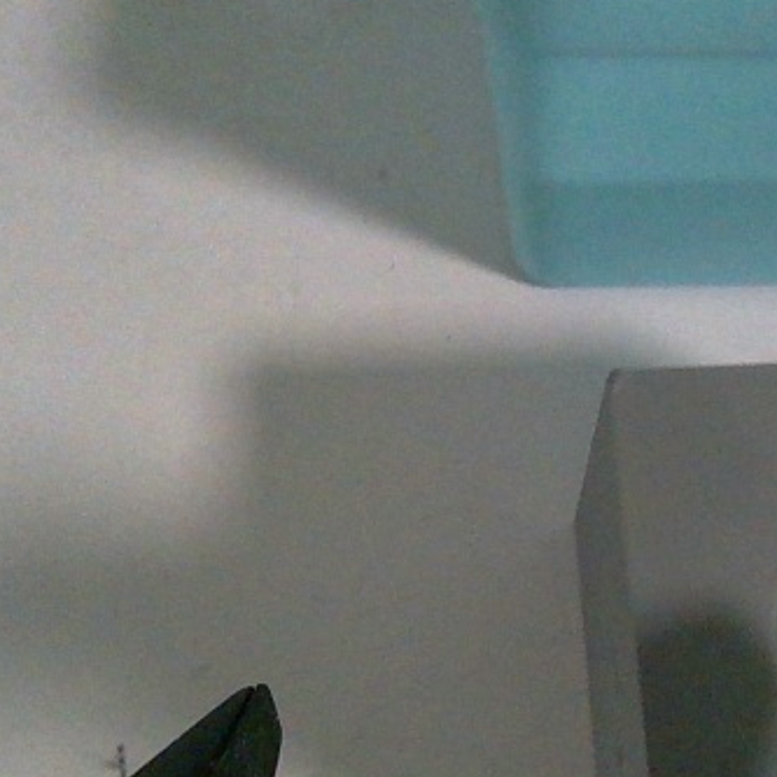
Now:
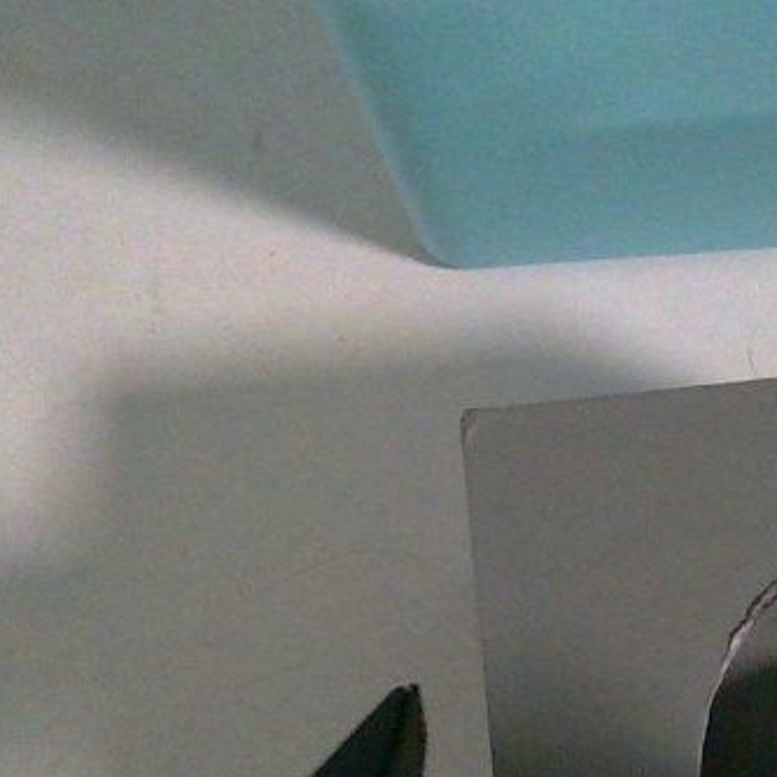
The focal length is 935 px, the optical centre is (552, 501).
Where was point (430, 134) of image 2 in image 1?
[558, 176]
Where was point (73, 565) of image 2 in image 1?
[224, 508]
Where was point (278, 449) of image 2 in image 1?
[396, 423]
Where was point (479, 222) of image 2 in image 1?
[575, 248]
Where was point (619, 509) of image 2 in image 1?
[720, 444]
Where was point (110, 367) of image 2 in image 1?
[259, 350]
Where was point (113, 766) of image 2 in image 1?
[254, 671]
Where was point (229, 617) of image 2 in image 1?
[353, 556]
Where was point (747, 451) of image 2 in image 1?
out of view
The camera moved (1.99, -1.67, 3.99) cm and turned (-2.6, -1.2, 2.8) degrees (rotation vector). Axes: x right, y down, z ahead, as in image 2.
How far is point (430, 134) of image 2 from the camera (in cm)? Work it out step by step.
Match in image 1: (558, 176)
Lens distortion: small
With the camera's turn undone = (558, 176) rotated by (2.6, 1.2, -2.8) degrees = (561, 127)
Parallax in x = 561 - 430 = 131 px
Pixels from centre = 561 - 552 = 9 px
Depth = (focal length · move right - pixels from centre · move ahead) / parallax = (935 · 1.99 - 9 · 3.99) / 131 = (1860.65 - 35.91) / 131 = 1824.74 / 131 = 13.9 cm
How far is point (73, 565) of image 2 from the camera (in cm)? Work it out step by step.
Match in image 1: (224, 508)
Lens distortion: small
With the camera's turn undone = (224, 508) rotated by (2.6, 1.2, -2.8) degrees = (245, 481)
Parallax in x = 245 - 73 = 172 px
Pixels from centre = 245 - 552 = -307 px
Depth = (focal length · move right - pixels from centre · move ahead) / parallax = (935 · 1.99 - (-307) · 3.99) / 172 = (1860.65 - (-1224.93)) / 172 = 3085.58 / 172 = 17.9 cm
